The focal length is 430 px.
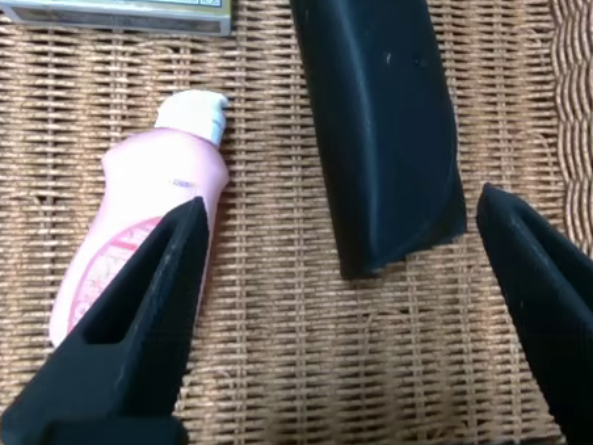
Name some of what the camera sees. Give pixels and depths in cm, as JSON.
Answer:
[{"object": "flat box", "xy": [112, 5], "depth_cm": 18.7}]

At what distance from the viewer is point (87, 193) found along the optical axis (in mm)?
196

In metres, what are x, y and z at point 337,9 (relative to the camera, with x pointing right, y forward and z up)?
(0.018, 0.180, 0.091)

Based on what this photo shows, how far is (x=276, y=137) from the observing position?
212 millimetres

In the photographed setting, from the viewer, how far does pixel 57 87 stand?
0.198 m

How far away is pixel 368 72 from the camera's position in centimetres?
17.8

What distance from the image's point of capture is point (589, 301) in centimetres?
8.3

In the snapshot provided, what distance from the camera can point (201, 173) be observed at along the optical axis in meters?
0.176

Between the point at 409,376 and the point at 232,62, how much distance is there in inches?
7.14

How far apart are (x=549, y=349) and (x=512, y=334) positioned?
15.6 cm

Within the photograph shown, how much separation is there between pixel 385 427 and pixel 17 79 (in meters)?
0.240

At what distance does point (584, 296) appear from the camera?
84mm

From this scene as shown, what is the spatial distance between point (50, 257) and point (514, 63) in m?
0.262

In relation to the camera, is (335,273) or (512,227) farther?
(335,273)

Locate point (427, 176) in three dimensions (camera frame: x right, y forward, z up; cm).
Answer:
(5.7, 18.3, 2.0)

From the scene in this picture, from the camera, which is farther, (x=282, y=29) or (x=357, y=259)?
(x=282, y=29)

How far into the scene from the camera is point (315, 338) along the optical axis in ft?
0.684

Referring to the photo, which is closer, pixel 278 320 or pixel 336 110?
pixel 336 110
